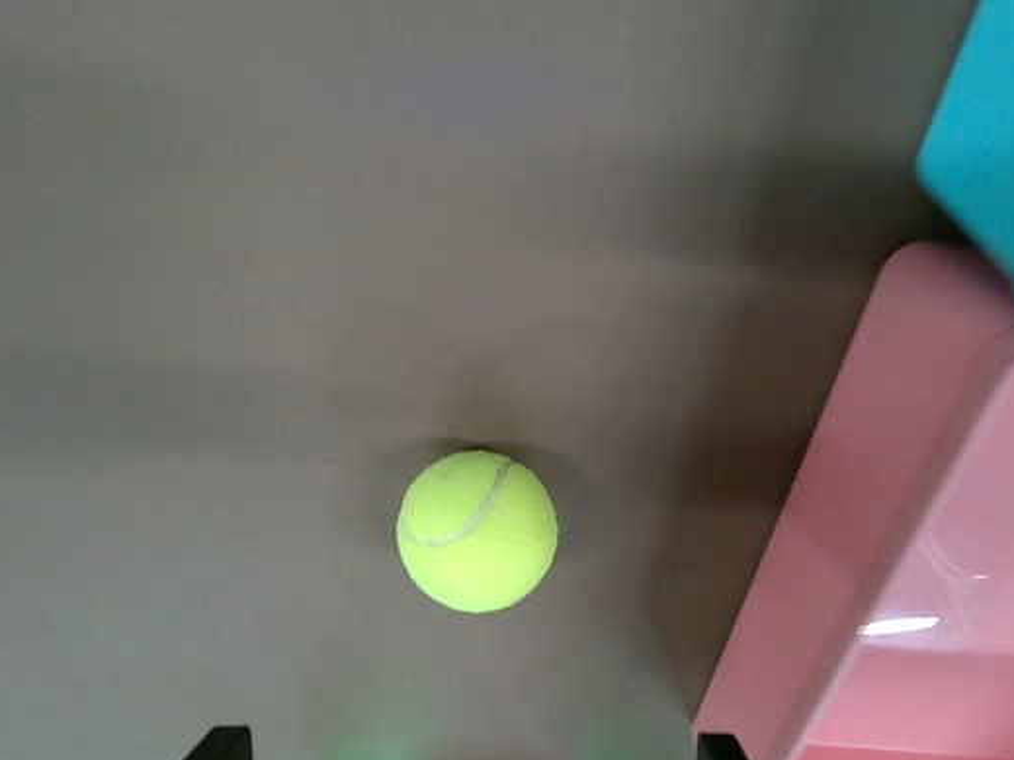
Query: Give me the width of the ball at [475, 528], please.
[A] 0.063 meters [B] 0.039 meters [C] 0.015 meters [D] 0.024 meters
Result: [A] 0.063 meters
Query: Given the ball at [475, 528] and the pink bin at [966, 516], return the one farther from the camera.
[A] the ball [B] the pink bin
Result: [B] the pink bin
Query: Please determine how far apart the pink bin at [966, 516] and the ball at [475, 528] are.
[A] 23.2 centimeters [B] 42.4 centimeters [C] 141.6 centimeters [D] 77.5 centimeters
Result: [A] 23.2 centimeters
